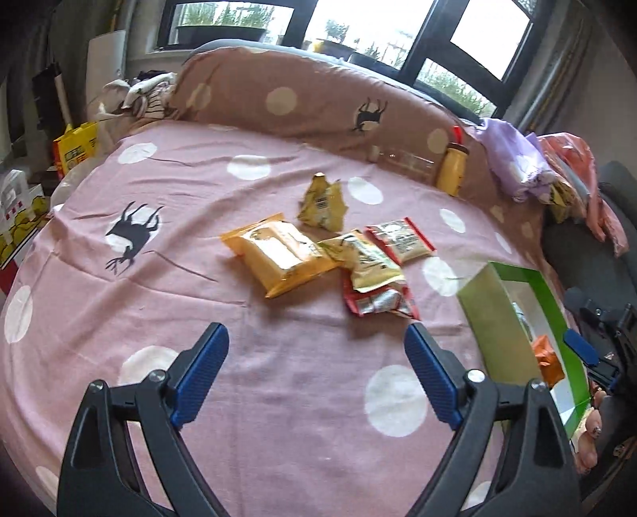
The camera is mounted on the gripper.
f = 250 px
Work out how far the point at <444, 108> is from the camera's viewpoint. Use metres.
0.519 metres.
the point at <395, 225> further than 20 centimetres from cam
Yep.
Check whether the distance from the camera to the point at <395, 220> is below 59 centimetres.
Yep.
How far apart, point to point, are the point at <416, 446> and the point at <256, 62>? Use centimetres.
67.3 centimetres
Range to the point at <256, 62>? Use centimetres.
38.6 centimetres.
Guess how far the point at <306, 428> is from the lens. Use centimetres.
Looks like 15.1 centimetres.
